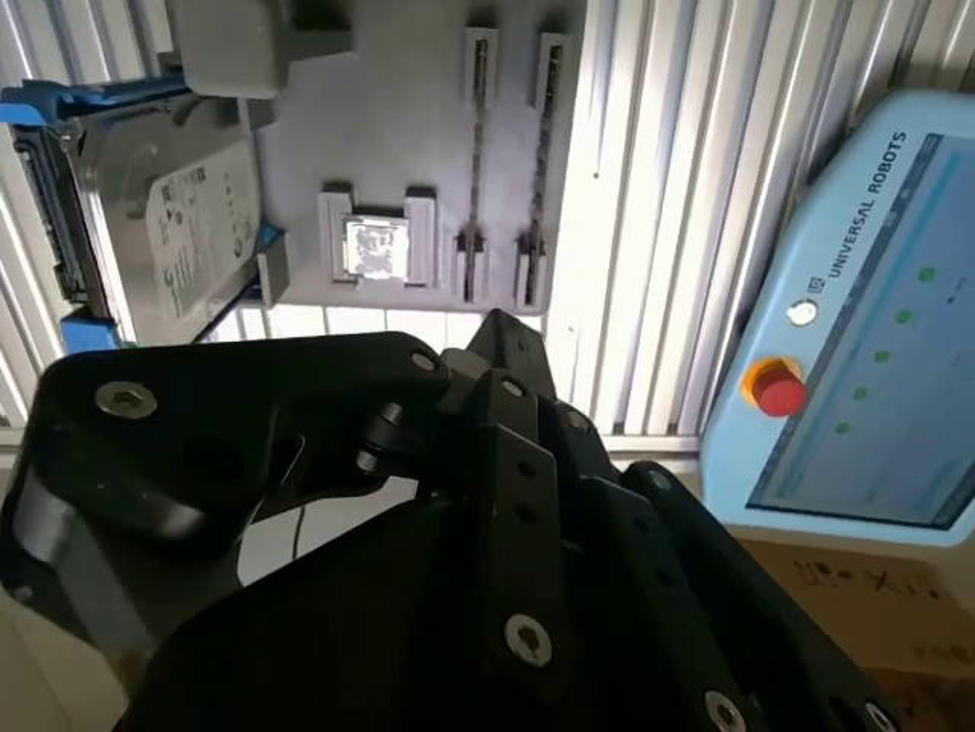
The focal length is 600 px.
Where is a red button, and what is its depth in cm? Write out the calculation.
Location: (780, 392)
Opposite edges: (760, 374), (798, 412)
Size in the image = sqrt((798 - 760)^2 + (412 - 374)^2) = 54 px
True size ≈ 3.2 cm
Depth = focal length * true size / size in the image = 600 * 3.2 / 54 = 35.6 cm
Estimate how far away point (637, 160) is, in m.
0.34
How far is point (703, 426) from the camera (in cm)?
43.4
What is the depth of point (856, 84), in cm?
32.3
